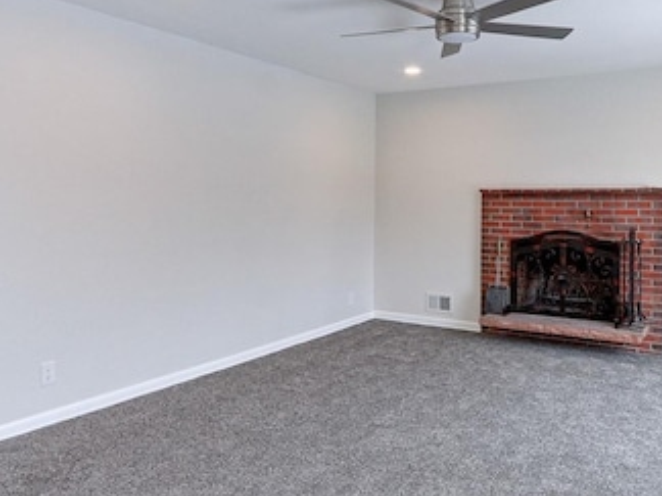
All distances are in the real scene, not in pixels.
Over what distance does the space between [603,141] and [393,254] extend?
2.34 metres

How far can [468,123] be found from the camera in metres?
5.74

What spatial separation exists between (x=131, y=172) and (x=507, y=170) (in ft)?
11.0

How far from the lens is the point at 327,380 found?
4332mm

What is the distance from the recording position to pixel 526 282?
554 centimetres

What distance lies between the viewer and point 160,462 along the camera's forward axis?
3.09 m

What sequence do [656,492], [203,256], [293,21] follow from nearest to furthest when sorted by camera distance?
[656,492], [293,21], [203,256]

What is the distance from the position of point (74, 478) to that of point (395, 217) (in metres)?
4.03

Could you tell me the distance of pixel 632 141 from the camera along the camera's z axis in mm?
4920

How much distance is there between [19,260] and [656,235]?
4608 mm

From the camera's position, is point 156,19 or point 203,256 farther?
point 203,256

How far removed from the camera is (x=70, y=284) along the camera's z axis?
372 cm

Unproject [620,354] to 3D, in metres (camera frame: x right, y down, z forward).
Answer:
(2.39, 0.86, 4.91)

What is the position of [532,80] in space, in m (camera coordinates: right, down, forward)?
(1.85, -1.54, 5.34)

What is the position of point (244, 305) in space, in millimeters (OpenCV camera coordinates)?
(-668, 436, 4922)

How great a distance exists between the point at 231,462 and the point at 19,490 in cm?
90

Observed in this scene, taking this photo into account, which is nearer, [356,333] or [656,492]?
[656,492]

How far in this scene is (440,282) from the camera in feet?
19.8

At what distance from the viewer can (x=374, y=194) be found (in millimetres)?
6374

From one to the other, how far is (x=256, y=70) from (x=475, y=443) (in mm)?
3256

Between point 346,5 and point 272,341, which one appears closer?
point 346,5

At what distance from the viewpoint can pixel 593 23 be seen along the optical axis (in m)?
3.58

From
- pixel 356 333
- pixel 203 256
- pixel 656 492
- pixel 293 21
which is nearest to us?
pixel 656 492
